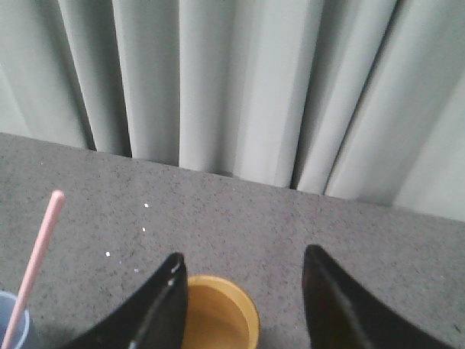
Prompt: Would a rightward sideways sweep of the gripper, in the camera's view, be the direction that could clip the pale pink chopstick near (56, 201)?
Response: no

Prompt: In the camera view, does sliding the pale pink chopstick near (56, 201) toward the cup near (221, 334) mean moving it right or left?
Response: right

